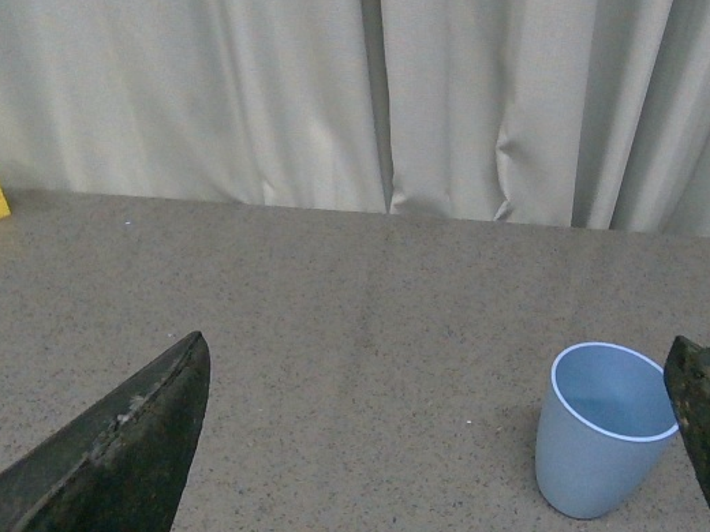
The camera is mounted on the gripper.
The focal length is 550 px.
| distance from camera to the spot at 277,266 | 24 inches |
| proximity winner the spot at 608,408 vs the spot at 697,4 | the spot at 608,408 |
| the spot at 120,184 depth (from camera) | 28 inches |
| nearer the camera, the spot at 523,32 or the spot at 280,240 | the spot at 523,32 |
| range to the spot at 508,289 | 23 inches |
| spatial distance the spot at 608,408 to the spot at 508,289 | 9 inches |
